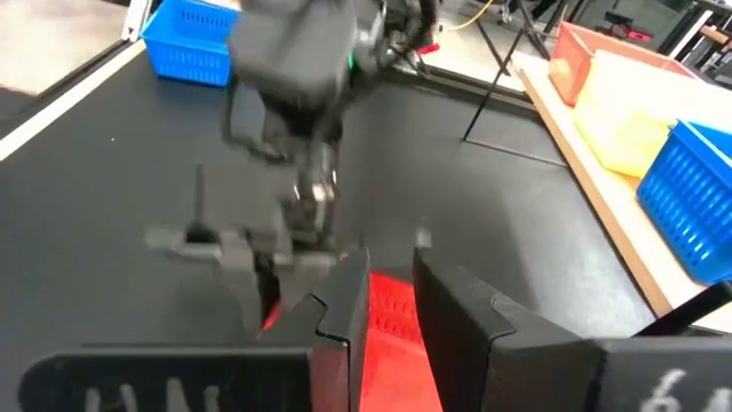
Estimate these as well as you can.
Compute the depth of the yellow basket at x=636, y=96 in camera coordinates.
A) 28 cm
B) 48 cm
A)
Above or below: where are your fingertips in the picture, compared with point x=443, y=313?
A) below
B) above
B)
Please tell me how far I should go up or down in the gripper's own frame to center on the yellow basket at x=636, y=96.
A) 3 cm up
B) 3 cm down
A)
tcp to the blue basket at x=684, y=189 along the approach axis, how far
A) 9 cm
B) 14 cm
B)
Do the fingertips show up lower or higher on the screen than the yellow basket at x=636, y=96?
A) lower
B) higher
A)
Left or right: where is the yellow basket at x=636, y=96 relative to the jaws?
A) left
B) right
B)
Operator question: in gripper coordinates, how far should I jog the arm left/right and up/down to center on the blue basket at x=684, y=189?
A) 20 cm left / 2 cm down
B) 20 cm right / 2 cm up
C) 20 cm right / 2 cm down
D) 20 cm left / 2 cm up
C)
